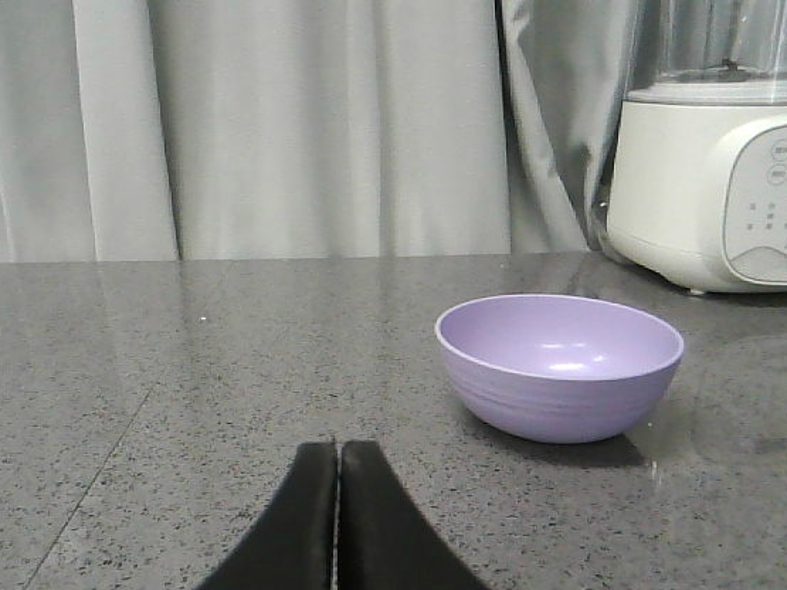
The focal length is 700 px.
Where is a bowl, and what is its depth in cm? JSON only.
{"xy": [535, 339], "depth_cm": 46.3}
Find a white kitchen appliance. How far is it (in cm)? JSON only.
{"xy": [702, 197], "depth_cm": 57.8}
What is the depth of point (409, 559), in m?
0.08
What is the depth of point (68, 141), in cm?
77.4
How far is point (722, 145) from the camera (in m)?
0.56
